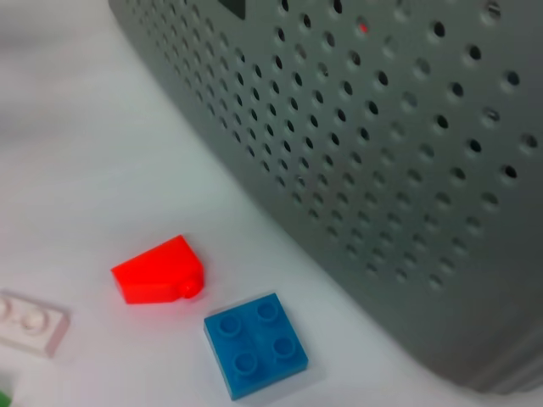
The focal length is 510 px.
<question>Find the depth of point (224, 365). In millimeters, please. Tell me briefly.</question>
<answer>About 187 mm from the camera.</answer>
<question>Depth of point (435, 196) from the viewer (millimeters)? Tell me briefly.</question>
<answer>The depth is 139 mm.</answer>
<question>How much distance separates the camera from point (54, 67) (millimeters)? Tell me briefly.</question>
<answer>The depth is 290 mm.</answer>
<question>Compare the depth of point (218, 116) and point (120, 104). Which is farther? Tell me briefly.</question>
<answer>Point (120, 104) sits farther back.</answer>
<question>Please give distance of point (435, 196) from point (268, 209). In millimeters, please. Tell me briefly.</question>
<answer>It's about 98 mm.</answer>
